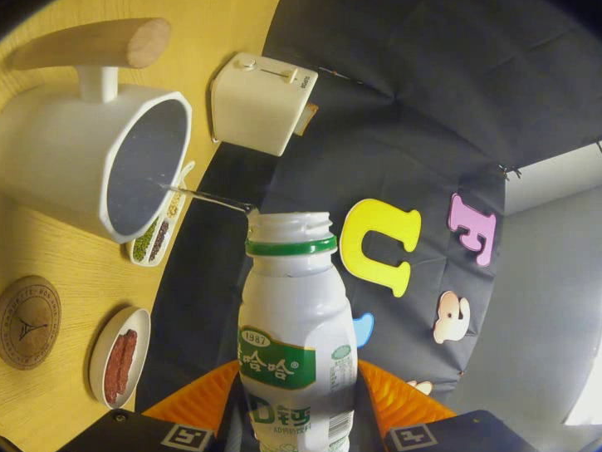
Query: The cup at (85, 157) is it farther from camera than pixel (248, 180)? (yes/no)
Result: No
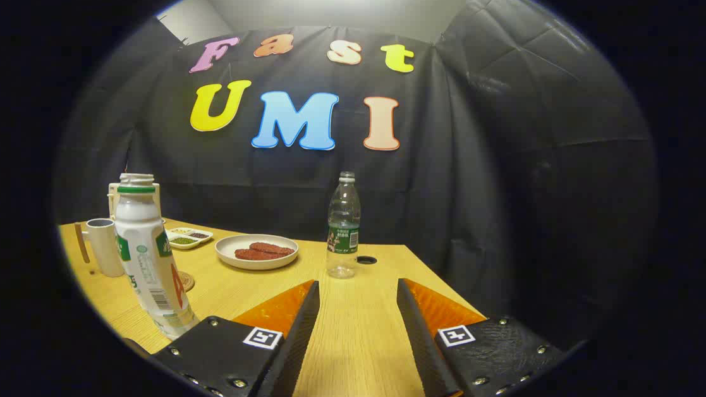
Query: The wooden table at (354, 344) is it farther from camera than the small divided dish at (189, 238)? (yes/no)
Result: No
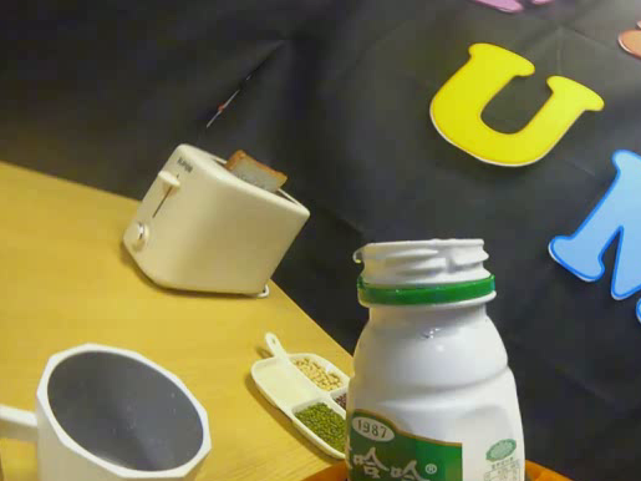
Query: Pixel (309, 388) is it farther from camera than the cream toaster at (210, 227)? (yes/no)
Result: No
